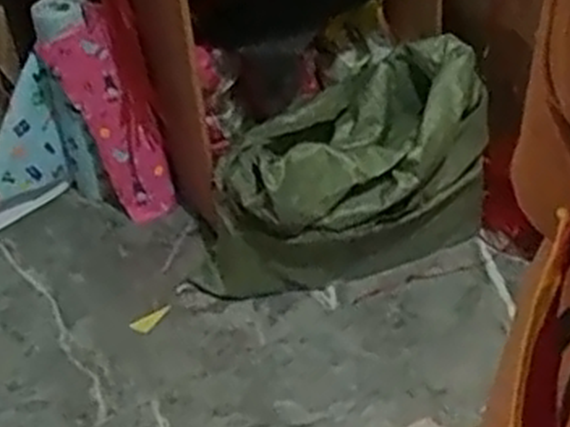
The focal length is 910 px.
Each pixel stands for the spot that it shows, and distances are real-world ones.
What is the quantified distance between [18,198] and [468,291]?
1.134 m

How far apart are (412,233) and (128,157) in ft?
2.348

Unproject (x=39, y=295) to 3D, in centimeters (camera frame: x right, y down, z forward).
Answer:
(-53.1, 17.6, 202.5)

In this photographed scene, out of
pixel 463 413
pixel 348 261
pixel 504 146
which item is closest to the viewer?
pixel 463 413

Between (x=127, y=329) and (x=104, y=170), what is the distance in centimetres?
49.9

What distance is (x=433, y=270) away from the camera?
1.971 m

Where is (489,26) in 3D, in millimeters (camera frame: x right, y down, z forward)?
(469, -429, 2048)

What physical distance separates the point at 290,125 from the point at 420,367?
22.37 inches

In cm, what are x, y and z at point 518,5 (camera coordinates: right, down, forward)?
(53.7, -47.8, 204.6)

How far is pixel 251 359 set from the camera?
186.4cm

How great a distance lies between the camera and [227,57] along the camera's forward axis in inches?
79.81

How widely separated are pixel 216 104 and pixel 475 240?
26.24 inches

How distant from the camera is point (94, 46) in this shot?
2.039 m

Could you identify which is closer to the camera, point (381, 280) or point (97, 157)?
point (381, 280)

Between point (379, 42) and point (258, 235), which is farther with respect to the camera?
point (379, 42)

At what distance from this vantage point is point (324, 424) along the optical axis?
168.9 centimetres

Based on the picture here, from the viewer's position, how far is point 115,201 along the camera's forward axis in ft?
7.658

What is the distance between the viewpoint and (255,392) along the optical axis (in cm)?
179.4

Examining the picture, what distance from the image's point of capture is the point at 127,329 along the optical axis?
6.355 feet

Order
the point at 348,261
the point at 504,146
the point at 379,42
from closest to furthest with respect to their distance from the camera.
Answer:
the point at 348,261
the point at 504,146
the point at 379,42

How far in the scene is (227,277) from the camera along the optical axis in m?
2.032

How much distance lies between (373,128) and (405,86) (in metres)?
0.114

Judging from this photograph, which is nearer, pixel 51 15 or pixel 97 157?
pixel 51 15
